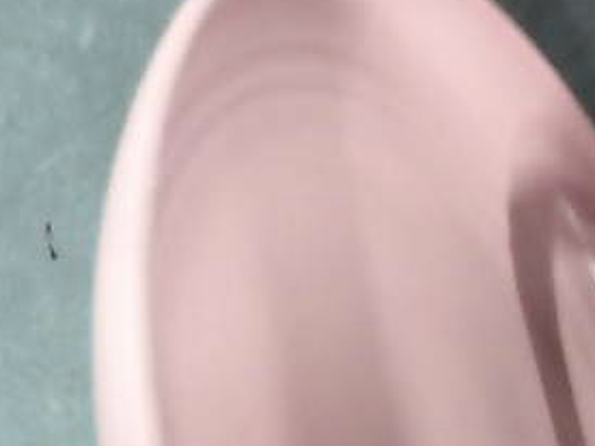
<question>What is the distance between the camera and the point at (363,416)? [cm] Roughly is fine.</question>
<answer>19</answer>
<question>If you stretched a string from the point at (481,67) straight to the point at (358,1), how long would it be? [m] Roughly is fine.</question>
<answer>0.04</answer>
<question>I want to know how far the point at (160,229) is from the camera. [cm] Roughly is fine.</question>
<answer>14</answer>
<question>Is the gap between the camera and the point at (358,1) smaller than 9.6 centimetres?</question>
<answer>no</answer>
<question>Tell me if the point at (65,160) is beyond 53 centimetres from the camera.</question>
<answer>no</answer>
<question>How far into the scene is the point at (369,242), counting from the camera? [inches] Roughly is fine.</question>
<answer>8</answer>
